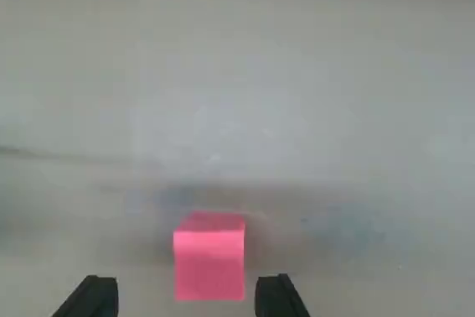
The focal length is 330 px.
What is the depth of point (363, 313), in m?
0.392
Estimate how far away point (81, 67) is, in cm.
39.1
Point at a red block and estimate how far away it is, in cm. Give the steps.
Position in the image: (209, 254)
Endpoints: (173, 255), (244, 255)
Size in pixels = 244 − 173 = 71 px
True size ≈ 5.9 cm
Distance from the camera = focal length × true size / size in pixels = 330 × 5.9 / 71 = 27.4 cm
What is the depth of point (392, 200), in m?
0.382
